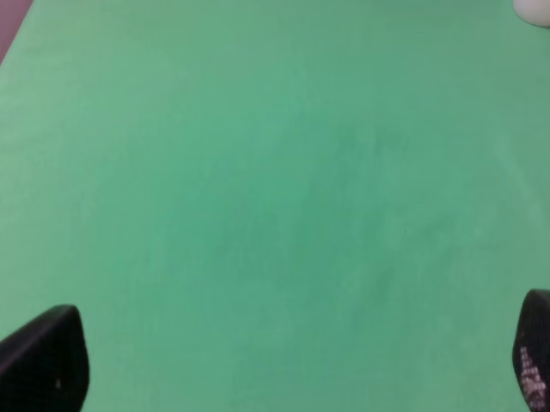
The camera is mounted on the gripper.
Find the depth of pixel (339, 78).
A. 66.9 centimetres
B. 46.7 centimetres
B
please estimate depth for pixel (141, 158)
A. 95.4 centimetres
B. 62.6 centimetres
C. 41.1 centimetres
C
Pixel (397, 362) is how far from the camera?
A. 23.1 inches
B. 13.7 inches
B
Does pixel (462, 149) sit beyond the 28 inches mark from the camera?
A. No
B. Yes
A
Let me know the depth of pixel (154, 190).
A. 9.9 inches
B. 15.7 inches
B
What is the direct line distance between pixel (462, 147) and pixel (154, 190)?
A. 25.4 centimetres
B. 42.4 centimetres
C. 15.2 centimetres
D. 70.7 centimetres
A
